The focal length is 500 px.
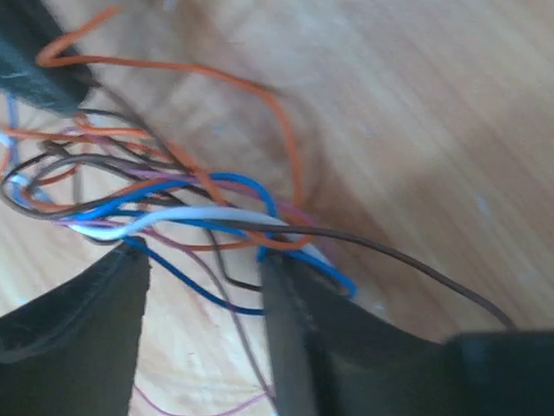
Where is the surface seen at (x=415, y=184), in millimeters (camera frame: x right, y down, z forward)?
(34, -6, 126)

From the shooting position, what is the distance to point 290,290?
99 millimetres

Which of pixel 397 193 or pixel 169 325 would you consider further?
pixel 169 325

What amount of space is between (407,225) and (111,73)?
105 millimetres

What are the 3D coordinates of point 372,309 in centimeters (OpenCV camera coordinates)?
(2.6, 2.8, 14.3)

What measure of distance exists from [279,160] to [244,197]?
1.5 centimetres

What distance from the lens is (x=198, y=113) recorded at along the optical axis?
5.84 inches

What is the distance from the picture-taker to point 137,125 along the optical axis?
0.161 m

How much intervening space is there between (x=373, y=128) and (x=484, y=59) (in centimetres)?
2.9

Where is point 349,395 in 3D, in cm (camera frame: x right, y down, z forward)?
(0.7, 1.8, 5.0)

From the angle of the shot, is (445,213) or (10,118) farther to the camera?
(10,118)

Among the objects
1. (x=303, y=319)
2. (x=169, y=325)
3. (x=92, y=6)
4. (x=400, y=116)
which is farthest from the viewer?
(x=169, y=325)

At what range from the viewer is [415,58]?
116 mm

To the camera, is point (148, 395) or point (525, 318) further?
point (148, 395)

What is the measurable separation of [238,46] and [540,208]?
0.084 meters

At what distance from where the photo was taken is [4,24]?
0.102 metres

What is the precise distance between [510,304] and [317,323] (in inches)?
2.58

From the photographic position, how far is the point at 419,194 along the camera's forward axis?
12.6 centimetres

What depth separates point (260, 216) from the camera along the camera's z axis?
0.411 feet

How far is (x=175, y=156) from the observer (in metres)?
0.140

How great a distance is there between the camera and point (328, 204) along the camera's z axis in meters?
0.139

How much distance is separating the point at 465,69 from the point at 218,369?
0.129 m

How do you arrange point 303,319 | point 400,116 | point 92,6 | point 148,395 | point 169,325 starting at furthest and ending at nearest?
point 148,395, point 169,325, point 92,6, point 400,116, point 303,319
